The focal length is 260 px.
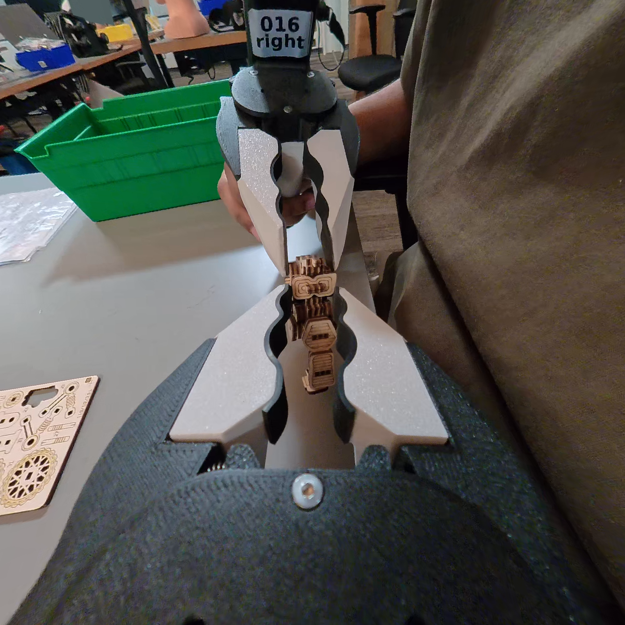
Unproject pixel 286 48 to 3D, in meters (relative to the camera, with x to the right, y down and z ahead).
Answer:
(-0.018, -0.180, 0.180)

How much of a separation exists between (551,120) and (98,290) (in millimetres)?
385

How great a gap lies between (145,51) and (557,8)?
4.262 ft

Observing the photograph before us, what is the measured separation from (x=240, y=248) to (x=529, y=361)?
0.952 feet

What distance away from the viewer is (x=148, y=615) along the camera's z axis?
0.037 meters

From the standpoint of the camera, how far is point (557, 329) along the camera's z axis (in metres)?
0.099

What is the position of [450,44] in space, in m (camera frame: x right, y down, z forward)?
(0.087, -0.170, 0.166)

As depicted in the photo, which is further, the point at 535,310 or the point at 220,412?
the point at 535,310

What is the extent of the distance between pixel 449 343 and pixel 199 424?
0.473 ft

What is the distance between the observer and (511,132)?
12.1 cm

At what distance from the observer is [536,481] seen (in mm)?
119

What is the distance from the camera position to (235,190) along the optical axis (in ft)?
0.619

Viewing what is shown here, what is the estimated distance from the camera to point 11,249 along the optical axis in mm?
362

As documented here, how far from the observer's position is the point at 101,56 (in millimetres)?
2303

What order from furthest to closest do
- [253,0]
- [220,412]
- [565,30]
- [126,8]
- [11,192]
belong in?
[126,8]
[11,192]
[253,0]
[565,30]
[220,412]

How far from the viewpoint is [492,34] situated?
0.454ft

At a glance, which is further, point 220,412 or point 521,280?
point 521,280
